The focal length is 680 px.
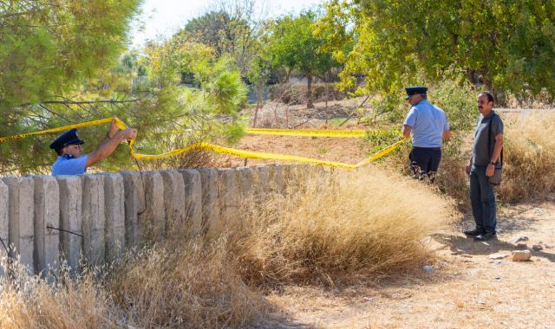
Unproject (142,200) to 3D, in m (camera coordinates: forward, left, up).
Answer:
(5.54, 1.10, -0.29)

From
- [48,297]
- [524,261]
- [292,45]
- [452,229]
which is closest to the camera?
[48,297]

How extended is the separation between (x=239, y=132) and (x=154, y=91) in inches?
42.8

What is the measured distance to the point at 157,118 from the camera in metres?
6.84

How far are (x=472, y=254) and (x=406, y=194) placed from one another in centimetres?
106

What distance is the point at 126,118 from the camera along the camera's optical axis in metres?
6.68

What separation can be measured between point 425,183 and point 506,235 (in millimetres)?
1188

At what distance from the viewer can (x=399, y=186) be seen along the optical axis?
7191 mm

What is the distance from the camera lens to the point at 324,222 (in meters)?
6.08

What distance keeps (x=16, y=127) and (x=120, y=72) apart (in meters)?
1.60

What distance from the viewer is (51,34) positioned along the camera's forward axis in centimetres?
628

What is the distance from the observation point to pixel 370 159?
9070 millimetres

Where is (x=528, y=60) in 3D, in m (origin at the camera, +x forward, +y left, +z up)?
(12.88, -4.75, 1.98)

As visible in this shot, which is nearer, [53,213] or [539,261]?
[53,213]

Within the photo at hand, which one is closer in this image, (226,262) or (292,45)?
(226,262)

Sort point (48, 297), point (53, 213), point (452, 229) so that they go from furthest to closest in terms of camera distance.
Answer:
point (452, 229), point (53, 213), point (48, 297)

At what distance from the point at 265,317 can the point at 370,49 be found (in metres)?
10.5

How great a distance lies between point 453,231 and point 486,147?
1.21 meters

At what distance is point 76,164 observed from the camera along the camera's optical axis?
18.1 ft

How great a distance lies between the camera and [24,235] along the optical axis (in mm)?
4660

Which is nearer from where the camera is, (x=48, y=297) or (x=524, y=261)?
(x=48, y=297)

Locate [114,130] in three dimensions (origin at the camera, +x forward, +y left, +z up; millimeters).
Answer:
(6031, 1448, 303)

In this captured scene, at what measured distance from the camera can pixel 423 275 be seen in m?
6.29
